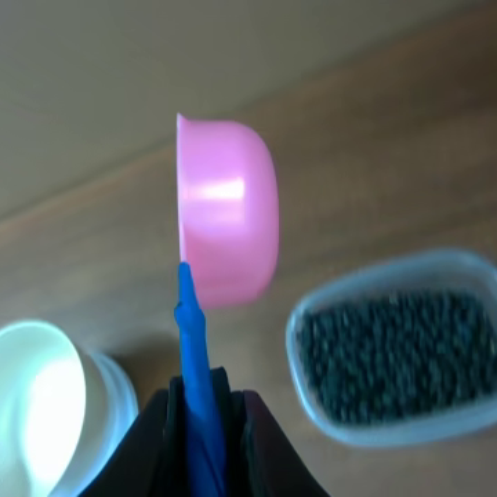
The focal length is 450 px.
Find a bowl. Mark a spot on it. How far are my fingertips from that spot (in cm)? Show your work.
Where the fingertips would meet: at (206, 412), depth ≈ 9.5 cm
Bowl: at (450, 268), depth ≈ 32.9 cm
Forward = object depth - fingertip depth = 32.9 - 9.5 = 23.4 cm
Right of the fingertips ≈ 18.0 cm
Down from the fingertips ≈ -1.9 cm
Total distance = √(forward² + right² + down²) = √(23.4² + 18.0² + (-1.9)²) = 29.6 cm
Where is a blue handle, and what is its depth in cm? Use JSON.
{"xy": [205, 436], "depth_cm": 8.1}
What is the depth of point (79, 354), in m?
0.39
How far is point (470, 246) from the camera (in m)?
0.39
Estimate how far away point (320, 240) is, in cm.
44.9
